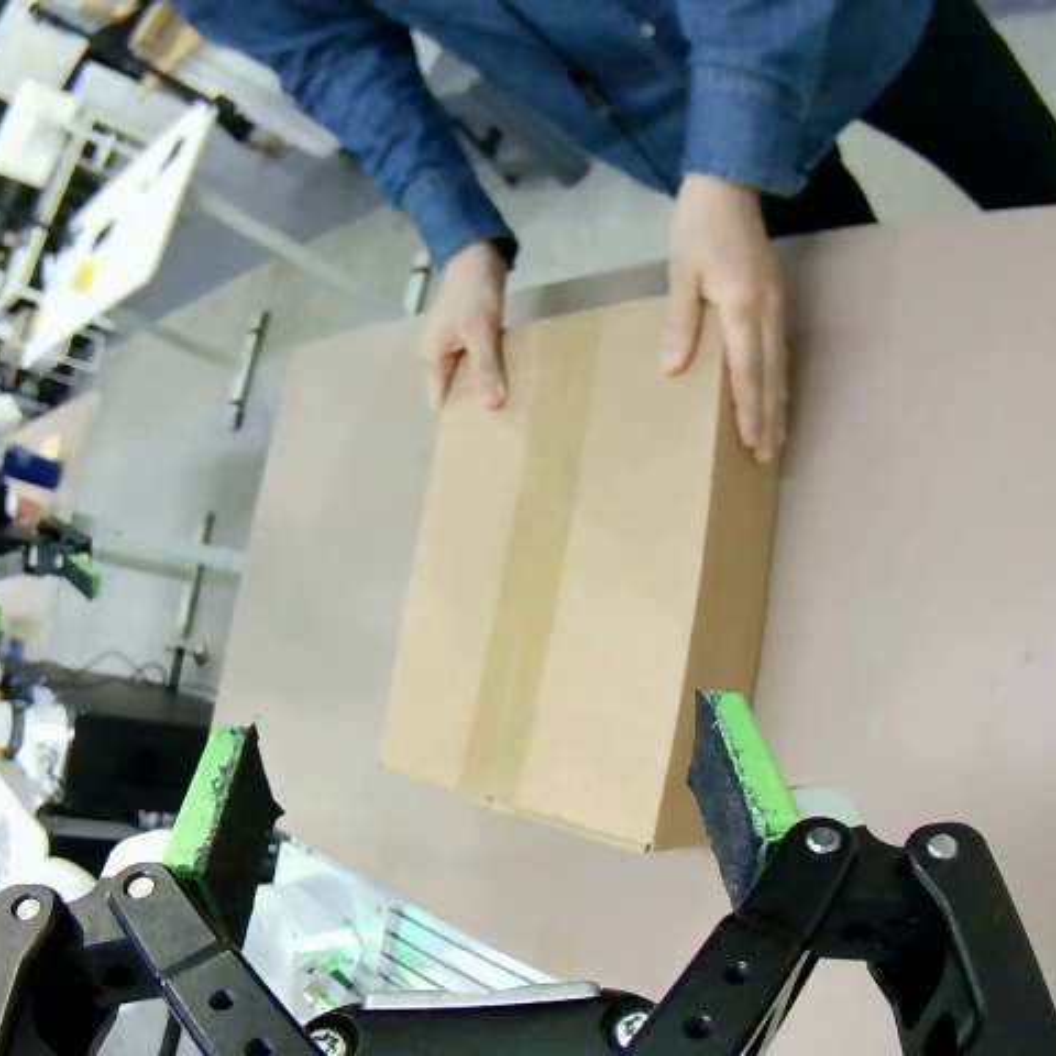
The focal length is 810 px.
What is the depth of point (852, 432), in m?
0.492
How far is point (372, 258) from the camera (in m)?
2.626
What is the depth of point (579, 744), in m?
0.477
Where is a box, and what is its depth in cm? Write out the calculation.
Pixel: (588, 584)
Endpoints: (548, 821), (642, 302)
Span in the image = sqrt((642 - 548)^2 + (821 - 302)^2) = 527 px
Actual span ≈ 34.7 cm
Distance from the camera = focal length * actual span / span in the image = 810 * 34.7 / 527 = 53.3 cm
